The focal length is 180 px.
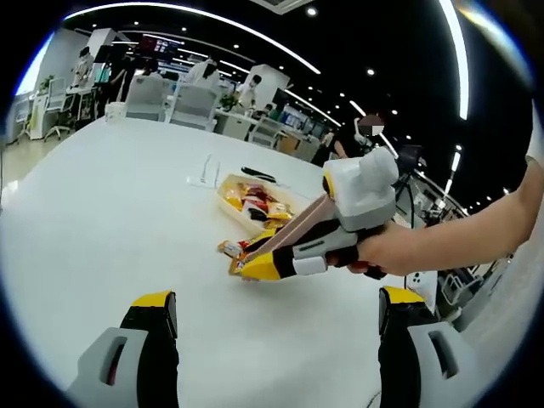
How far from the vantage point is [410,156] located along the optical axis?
1.603 metres

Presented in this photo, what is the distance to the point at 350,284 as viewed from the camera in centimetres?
31.1

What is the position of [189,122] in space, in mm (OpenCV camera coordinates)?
(-830, -826, 1461)

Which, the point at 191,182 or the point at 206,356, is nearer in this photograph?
the point at 206,356

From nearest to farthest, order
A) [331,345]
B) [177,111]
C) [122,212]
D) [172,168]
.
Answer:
[331,345], [122,212], [172,168], [177,111]

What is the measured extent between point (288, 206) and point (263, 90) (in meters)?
5.489

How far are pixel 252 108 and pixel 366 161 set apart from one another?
3.992 metres

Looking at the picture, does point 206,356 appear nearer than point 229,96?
Yes

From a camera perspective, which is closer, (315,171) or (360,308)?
(360,308)

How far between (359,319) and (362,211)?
0.211 m

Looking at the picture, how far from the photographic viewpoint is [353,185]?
0.155 meters

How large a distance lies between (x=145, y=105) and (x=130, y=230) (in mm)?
1783

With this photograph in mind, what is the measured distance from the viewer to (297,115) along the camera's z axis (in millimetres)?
5068

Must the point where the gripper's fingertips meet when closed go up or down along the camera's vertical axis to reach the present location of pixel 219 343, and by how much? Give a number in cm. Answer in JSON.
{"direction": "down", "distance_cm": 8.7}

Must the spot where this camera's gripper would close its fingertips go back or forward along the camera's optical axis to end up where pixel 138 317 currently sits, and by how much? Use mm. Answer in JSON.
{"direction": "back", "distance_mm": 67}

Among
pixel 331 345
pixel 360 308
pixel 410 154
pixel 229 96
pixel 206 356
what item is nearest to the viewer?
pixel 206 356

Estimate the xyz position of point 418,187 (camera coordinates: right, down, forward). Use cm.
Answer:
(472.5, -68.5, 450.3)

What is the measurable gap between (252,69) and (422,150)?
18.321 feet

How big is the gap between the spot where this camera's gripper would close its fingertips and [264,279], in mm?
74

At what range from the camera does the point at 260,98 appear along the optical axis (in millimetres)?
4651

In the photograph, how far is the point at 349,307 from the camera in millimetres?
256

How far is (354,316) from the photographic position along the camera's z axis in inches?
9.43

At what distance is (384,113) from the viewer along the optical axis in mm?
3897

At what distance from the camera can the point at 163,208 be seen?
0.264m

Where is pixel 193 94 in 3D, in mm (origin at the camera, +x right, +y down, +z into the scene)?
(-744, -1035, 1282)

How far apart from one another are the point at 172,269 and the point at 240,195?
23.1cm

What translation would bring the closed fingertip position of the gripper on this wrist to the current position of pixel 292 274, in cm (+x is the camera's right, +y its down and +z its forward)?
(2.2, 2.0, 5.8)
